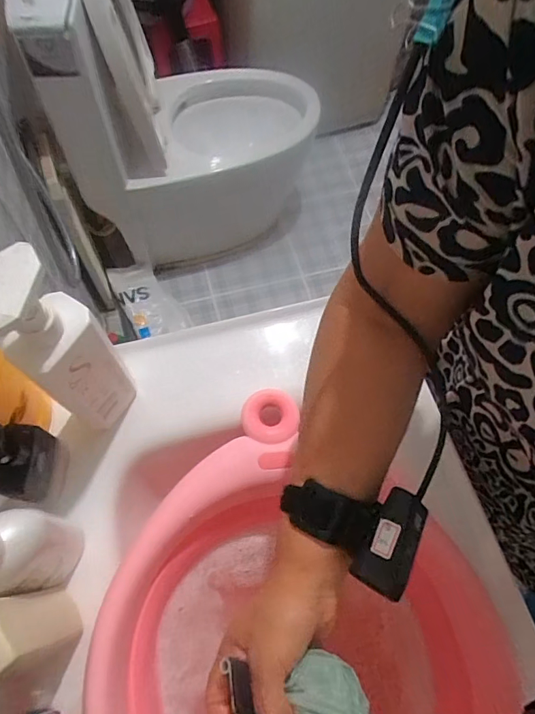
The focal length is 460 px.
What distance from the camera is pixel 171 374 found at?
0.525 metres

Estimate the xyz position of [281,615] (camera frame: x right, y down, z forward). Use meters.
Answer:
(0.009, 0.180, 0.317)

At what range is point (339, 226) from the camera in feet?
5.219

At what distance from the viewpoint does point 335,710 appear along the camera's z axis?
0.992 ft

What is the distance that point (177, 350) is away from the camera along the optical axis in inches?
21.04

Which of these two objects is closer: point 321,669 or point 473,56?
point 473,56

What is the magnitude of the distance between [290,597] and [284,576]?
0.045 feet

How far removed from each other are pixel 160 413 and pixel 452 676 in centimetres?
39.4

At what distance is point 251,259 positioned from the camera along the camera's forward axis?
59.31 inches

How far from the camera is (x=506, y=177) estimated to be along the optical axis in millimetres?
217

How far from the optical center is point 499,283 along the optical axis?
0.815ft

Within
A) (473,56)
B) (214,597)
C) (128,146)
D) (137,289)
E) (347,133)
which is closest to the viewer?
(473,56)

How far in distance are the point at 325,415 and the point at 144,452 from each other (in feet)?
0.799

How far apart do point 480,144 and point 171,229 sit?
1.304 m

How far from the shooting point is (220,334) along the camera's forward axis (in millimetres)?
547

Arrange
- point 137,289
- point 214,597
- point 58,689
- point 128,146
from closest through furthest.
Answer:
point 58,689 → point 214,597 → point 128,146 → point 137,289

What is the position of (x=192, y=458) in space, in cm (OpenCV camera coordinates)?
(-8.6, 11.6, 51.5)

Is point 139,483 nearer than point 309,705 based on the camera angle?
No

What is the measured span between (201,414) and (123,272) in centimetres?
100.8

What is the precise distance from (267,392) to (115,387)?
16.1 cm

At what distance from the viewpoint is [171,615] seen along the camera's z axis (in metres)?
0.474

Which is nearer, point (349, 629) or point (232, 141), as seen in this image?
point (349, 629)

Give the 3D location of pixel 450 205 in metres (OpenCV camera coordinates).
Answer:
(0.092, -0.076, 0.243)
